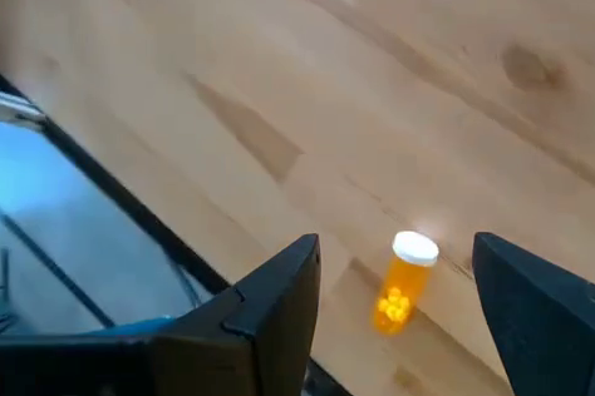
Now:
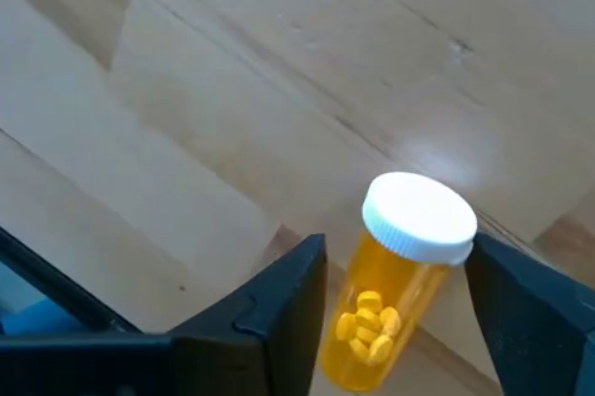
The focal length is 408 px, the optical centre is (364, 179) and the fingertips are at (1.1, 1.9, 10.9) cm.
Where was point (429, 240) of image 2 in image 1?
[419, 255]
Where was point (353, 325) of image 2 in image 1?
[387, 304]
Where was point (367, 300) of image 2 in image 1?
[393, 292]
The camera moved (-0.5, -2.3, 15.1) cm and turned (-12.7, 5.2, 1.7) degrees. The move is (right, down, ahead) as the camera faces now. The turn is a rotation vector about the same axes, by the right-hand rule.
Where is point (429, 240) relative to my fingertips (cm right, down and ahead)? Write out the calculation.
Match in image 1: (419, 255)
Lens distortion: small
Without the rotation = (419, 255) rotated by (12.7, -5.2, -1.7) degrees = (382, 162)
Shift in y = 162 - 240 = -78 px
Pixels from centre = 162 - 179 = -17 px
Depth = (focal length * move down - pixels from centre * move ahead) / shift = (408 * (-2.3) - (-17) * 15.1) / (-78) = (-938.4 - (-256.7)) / (-78) = -681.7 / (-78) = 8.7 cm
Right of the camera = (x - centre x) * depth / focal length = (429 - 364) * 8.7 / 408 = 1.4 cm
Down from the camera = (y - centre y) * depth / focal length = (240 - 179) * 8.7 / 408 = 1.3 cm
Offset = (right, down, depth) - fingertips = (1.4, 1.3, 8.7) - (1.1, 1.9, 10.9) = (0.3, -0.6, -2.2) cm
Would closing now pinch that exact spot? maybe
